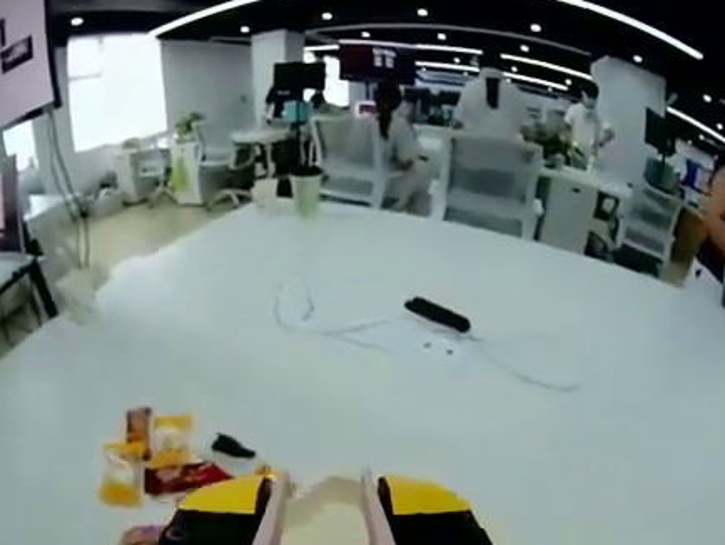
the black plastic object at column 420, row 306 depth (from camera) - 56.9 cm
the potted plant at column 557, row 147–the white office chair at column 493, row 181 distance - 158.9 cm
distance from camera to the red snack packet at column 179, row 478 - 31.2 cm
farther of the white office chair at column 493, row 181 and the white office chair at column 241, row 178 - the white office chair at column 241, row 178
